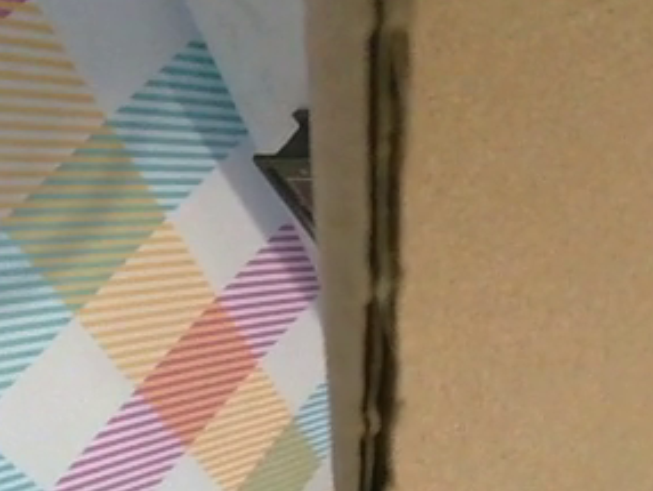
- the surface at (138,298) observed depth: 58.7 cm
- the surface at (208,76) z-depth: 57.1 cm
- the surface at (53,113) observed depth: 49.2 cm
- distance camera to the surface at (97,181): 53.1 cm
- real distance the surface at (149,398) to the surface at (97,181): 17.4 cm
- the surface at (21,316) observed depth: 51.9 cm
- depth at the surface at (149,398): 62.7 cm
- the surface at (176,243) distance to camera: 60.0 cm
